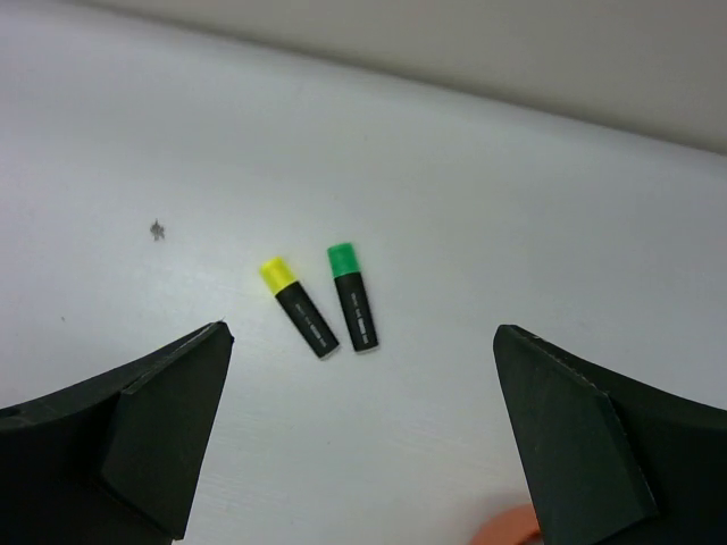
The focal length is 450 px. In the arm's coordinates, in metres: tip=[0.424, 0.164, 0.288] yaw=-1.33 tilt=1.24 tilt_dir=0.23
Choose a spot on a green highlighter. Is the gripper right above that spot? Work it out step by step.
Green highlighter: at (342, 256)
Going straight down, the gripper lands at: (356, 409)
Gap right in the picture ≈ -0.014 m
Gap up in the picture ≈ 0.140 m
Picture right, in the arm's axes = (cos(yaw), sin(yaw)) = (cos(-1.33), sin(-1.33)) = (0.238, -0.971)
Picture up, in the arm's axes = (-sin(yaw), cos(yaw)) = (0.971, 0.238)
Move = gap right * picture right + gap up * picture up = -0.014 * (0.238, -0.971) + 0.140 * (0.971, 0.238) = (0.133, 0.047) m
Target = tip + move = (0.424, 0.164) + (0.133, 0.047) = (0.557, 0.211) m
Distance to move = sqrt(0.133^2 + 0.047^2) = 0.141 m
Lined up (within 0.02 m)? 0.141 >= 0.02, so no
